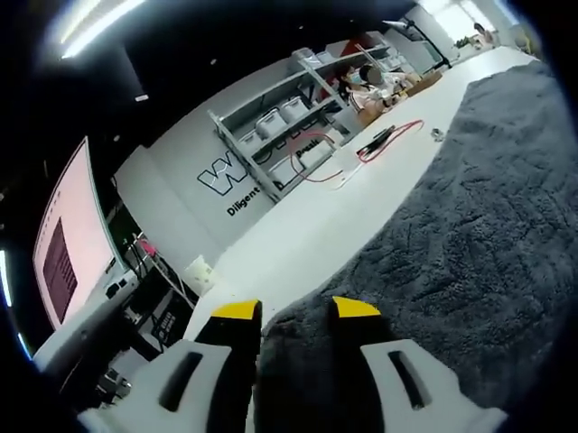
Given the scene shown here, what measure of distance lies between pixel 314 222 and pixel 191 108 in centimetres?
276.1

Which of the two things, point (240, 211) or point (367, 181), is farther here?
point (240, 211)

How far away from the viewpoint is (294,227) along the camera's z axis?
0.378 metres

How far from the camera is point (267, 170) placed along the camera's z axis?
7.740 feet

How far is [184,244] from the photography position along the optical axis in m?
1.946

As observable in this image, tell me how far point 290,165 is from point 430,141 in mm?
2051

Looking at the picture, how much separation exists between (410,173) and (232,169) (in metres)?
2.288

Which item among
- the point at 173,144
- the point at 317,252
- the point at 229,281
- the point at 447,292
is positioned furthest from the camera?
the point at 173,144

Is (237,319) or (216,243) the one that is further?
(216,243)

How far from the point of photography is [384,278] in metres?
0.110

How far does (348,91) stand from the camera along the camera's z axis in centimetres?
129.3

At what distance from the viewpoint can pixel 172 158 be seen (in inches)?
78.66

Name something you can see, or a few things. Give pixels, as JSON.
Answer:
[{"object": "towel", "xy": [470, 225]}, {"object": "pink screen", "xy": [69, 244]}]

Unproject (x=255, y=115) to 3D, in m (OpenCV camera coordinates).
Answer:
(-0.492, -1.312, 2.178)

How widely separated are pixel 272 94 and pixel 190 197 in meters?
1.593

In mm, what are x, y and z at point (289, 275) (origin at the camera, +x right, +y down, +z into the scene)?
(-5, 70, 222)

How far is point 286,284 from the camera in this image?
207 mm

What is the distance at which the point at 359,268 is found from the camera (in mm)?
137
